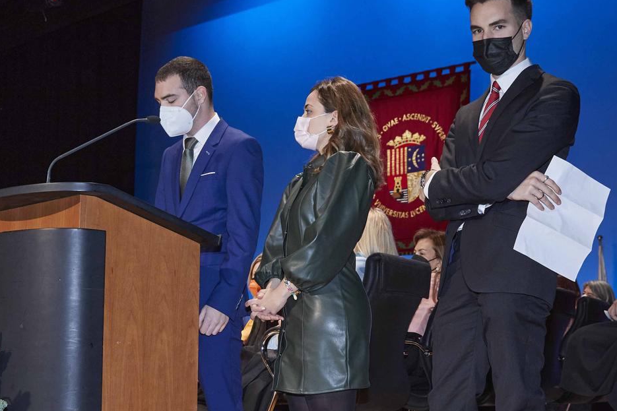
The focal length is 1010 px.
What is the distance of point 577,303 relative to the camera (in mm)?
4380

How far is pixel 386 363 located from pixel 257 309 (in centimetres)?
81

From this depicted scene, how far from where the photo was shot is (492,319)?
236 centimetres

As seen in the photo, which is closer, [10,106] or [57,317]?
[57,317]

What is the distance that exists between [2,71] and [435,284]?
8.80 meters

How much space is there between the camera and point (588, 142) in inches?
319

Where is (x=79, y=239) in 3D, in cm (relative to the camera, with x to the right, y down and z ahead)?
(-51, 8, 222)

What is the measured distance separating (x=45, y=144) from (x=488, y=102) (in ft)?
35.4

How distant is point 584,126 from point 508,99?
5944mm

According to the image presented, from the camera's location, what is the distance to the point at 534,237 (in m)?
2.33

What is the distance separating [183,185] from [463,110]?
82 centimetres

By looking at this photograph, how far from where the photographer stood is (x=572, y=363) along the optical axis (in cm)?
356

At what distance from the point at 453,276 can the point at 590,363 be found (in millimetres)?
1244

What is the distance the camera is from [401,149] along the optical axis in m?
9.18

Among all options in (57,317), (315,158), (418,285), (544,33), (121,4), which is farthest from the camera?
(121,4)

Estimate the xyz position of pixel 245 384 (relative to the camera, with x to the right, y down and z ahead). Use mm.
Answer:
(-236, 669, 3747)

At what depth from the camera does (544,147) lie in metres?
2.41

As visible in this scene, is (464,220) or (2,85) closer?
(464,220)

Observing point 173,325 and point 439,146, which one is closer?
point 173,325

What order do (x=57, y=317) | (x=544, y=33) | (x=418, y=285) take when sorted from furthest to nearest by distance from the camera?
(x=544, y=33)
(x=418, y=285)
(x=57, y=317)

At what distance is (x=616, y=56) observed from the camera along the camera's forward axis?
8095 mm

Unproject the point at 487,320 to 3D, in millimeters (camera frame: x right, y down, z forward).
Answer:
(411, 269, 2375)

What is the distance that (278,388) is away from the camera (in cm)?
252
